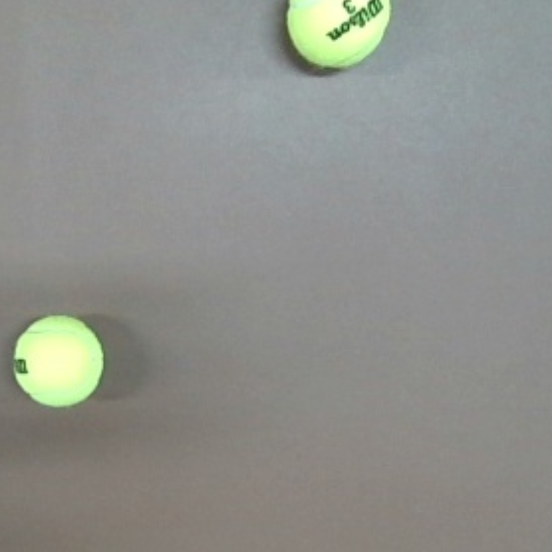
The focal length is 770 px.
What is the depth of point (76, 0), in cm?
55.0
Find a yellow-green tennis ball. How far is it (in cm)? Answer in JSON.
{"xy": [338, 6], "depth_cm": 49.4}
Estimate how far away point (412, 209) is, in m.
0.588
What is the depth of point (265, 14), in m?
0.553
